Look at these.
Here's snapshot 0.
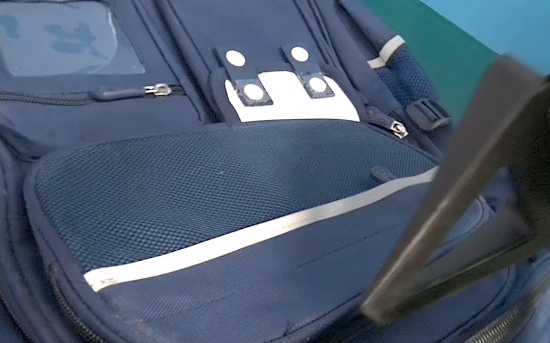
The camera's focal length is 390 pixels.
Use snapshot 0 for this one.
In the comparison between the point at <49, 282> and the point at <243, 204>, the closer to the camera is the point at <49, 282>.
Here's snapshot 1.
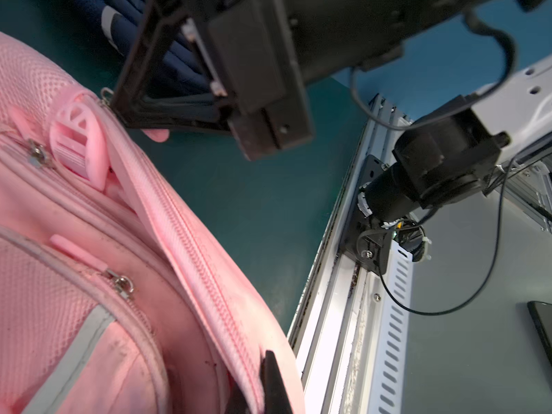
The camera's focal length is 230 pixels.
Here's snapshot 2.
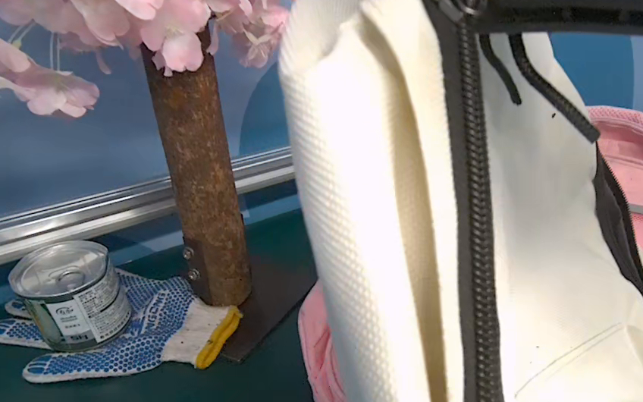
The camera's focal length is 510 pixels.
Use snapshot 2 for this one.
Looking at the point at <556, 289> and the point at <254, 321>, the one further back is the point at <254, 321>.
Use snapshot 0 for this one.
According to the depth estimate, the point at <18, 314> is 0.16m from the camera.
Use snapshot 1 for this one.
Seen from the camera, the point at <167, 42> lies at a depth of 0.11m.
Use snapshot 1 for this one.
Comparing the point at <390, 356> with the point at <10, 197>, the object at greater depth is the point at <390, 356>.
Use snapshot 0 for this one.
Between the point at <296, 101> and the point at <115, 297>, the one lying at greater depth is the point at <296, 101>.
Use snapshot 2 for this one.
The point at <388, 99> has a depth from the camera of 0.10m.
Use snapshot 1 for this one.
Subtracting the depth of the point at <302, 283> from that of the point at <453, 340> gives 0.06m.
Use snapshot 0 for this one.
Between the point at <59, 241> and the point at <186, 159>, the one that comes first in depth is the point at <59, 241>.
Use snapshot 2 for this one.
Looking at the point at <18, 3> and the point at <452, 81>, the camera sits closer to the point at <452, 81>.
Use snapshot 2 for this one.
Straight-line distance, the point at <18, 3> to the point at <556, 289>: 0.33m.
